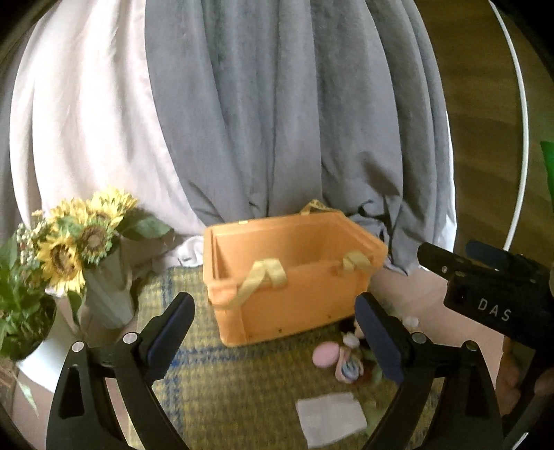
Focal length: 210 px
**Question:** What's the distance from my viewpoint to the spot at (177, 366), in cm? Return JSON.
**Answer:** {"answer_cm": 26.7}

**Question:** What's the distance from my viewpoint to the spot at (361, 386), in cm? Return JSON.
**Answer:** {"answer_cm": 23.1}

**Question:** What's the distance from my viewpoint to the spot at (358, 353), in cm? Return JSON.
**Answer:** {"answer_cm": 25.6}

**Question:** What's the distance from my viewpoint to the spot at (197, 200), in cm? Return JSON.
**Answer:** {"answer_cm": 49.5}

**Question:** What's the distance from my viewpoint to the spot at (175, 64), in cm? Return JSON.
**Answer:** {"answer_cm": 27.8}

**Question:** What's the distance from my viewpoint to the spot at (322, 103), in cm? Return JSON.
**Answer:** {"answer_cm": 43.1}

